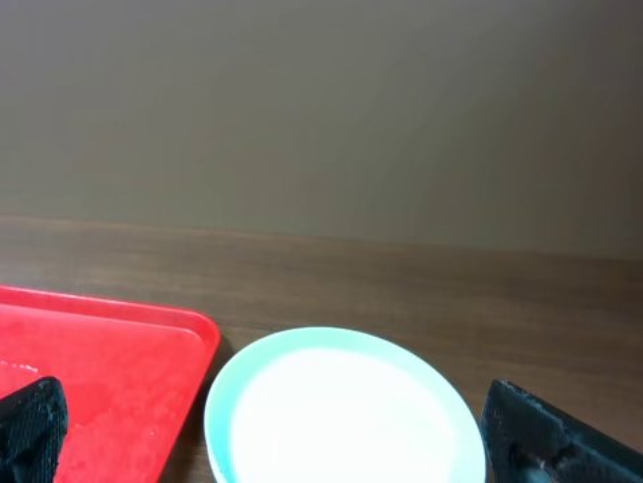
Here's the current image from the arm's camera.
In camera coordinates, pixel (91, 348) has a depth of 14 inches.
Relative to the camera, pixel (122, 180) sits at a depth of 24 inches.
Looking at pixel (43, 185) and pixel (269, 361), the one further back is pixel (43, 185).
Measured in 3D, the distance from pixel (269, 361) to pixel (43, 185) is 19 inches.
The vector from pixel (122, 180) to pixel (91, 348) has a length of 12 inches.
